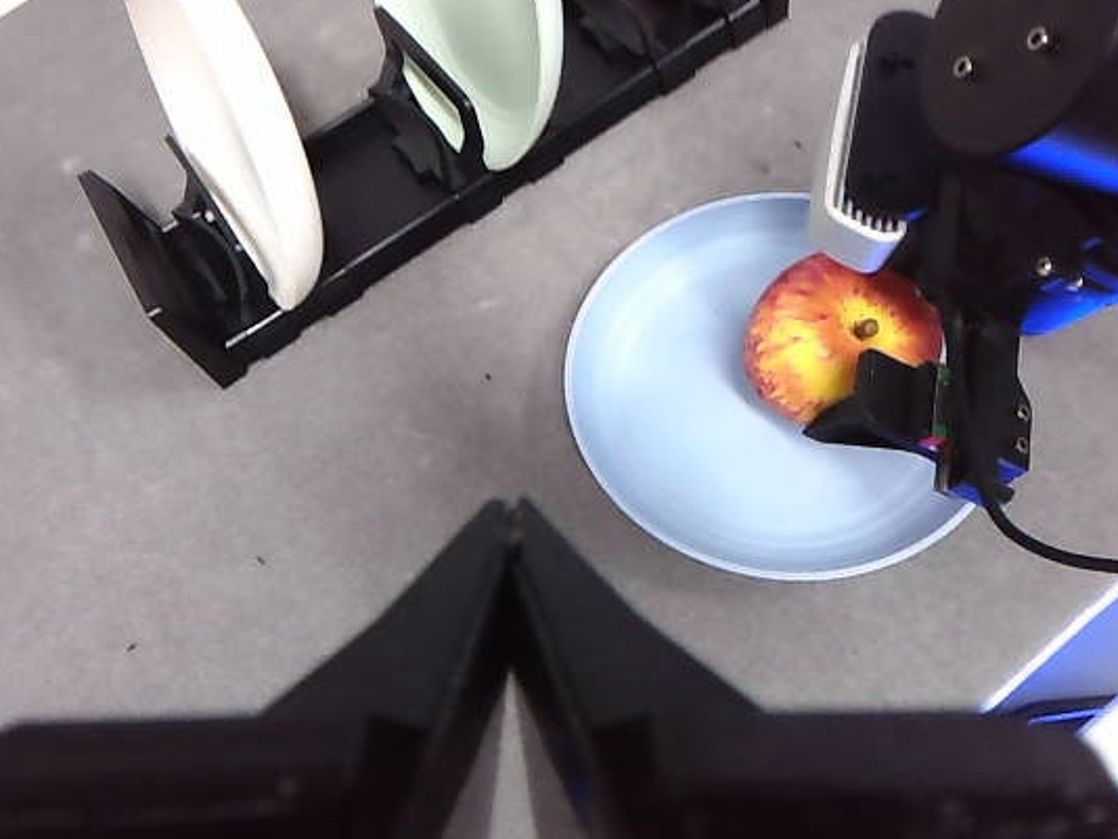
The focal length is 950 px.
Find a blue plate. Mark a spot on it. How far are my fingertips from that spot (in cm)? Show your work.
Where the fingertips would meet: pixel (515, 566), depth ≈ 12.3 cm
Blue plate: pixel (704, 467), depth ≈ 44.0 cm
Ahead = object depth - fingertip depth = 44.0 - 12.3 = 31.7 cm
Right of the fingertips ≈ 9.0 cm
Down from the fingertips ≈ 3.0 cm
Distance = √(ahead² + right² + down²) = √(31.7² + 9.0² + 3.0²) = 33.1 cm
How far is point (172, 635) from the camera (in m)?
0.461
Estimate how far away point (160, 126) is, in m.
0.639
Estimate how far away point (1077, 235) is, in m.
0.278
